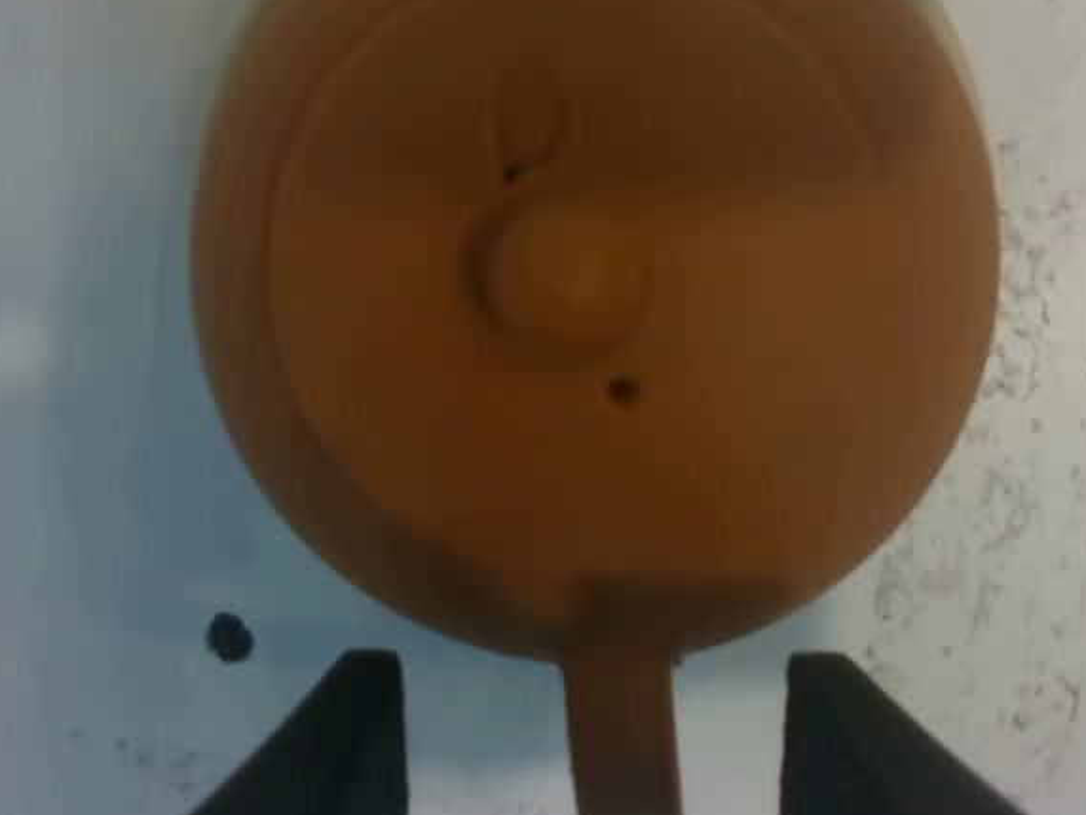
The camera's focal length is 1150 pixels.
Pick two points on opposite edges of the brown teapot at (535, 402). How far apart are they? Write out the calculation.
Real size ≈ 7.8 cm
Opposite edges: (219, 402), (969, 402)
Size in pixels = 969 - 219 = 750 px
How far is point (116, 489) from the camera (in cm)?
18.1
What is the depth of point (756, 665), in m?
0.181
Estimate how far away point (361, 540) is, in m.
0.116
